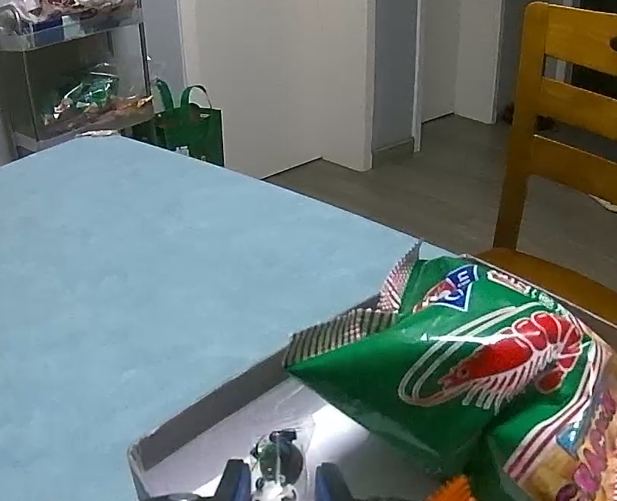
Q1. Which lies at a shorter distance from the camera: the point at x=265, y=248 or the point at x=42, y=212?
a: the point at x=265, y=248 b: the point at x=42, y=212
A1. a

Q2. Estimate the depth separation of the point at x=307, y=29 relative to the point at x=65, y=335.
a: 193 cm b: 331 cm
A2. a

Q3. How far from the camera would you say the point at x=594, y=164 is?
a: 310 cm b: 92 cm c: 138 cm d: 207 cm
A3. b

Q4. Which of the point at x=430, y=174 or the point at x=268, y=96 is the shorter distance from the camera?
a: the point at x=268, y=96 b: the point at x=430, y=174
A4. a

